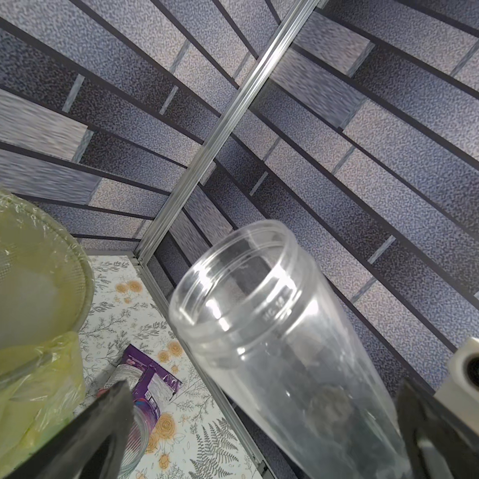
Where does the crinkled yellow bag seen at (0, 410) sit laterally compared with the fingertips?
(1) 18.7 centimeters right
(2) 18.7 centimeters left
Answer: 2
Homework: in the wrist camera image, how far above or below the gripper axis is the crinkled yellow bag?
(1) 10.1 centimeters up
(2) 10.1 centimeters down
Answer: 2
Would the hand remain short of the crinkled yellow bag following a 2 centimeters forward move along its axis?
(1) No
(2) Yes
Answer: 2
